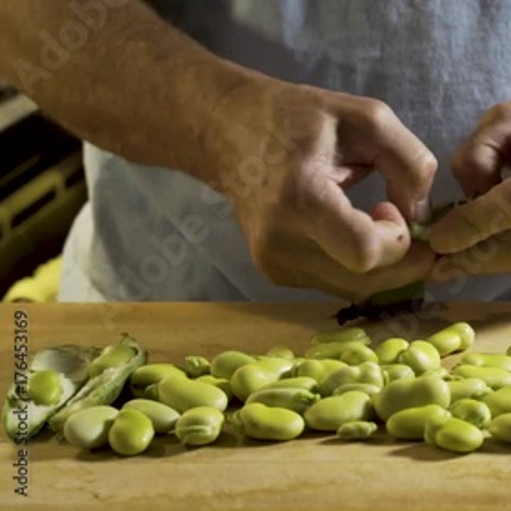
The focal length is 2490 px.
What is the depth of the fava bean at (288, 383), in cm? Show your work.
Opposite edges: (268, 384), (316, 387)
Actual span: about 1.8 cm
Apparent span = sqrt((316 - 268)^2 + (387 - 384)^2) = 48 px
Distance = focal length * actual span / apparent span = 2490 * 1.8 / 48 = 93.4 cm
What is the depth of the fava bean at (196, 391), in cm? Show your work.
Opposite edges: (157, 386), (227, 407)
Actual span: about 2.8 cm
Apparent span = sqrt((227 - 157)^2 + (407 - 386)^2) = 73 px
Distance = focal length * actual span / apparent span = 2490 * 2.8 / 73 = 95.5 cm
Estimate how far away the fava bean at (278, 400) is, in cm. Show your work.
Opposite edges: (245, 402), (319, 398)
Actual span: about 2.8 cm
Apparent span = sqrt((319 - 245)^2 + (402 - 398)^2) = 74 px
Distance = focal length * actual span / apparent span = 2490 * 2.8 / 74 = 94.2 cm
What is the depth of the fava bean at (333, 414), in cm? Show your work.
Opposite edges: (304, 421), (371, 402)
Actual span: about 2.6 cm
Apparent span = sqrt((371 - 304)^2 + (421 - 402)^2) = 70 px
Distance = focal length * actual span / apparent span = 2490 * 2.6 / 70 = 92.5 cm
